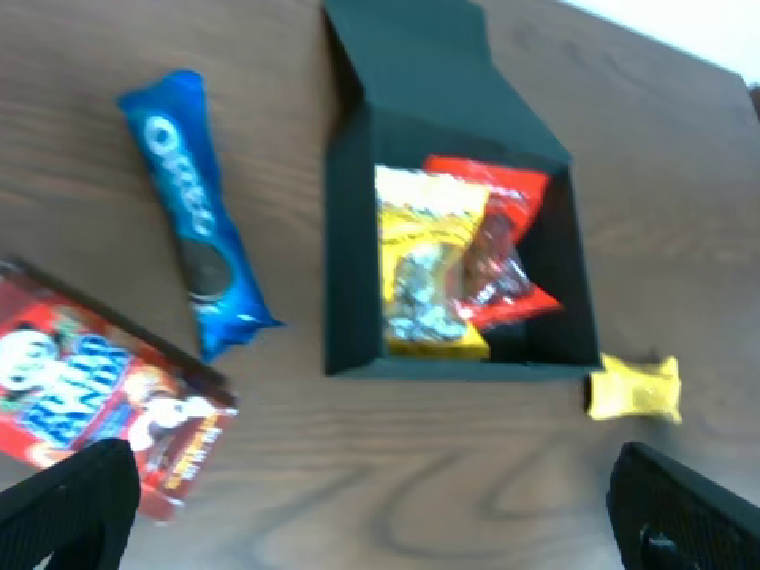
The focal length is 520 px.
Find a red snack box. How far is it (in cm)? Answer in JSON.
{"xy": [57, 388], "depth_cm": 25.2}
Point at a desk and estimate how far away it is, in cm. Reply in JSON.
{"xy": [3, 176], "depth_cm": 30.1}
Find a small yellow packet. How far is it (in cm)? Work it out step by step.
Pixel: (635, 388)
Edge pixels: (634, 415), (636, 363)
Span in pixels = √((636 − 634)² + (415 − 363)²) = 52 px
True span ≈ 4.9 cm
Distance = focal length × true span / span in pixels = 520 × 4.9 / 52 = 49.0 cm
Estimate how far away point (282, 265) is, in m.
0.37
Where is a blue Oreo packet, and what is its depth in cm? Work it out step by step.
Pixel: (195, 214)
Edge pixels: (157, 81), (243, 345)
Span in pixels = √((243 − 157)² + (345 − 81)²) = 278 px
True span ≈ 17.7 cm
Distance = focal length × true span / span in pixels = 520 × 17.7 / 278 = 33.1 cm
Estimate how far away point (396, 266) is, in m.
0.37
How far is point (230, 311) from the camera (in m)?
0.30
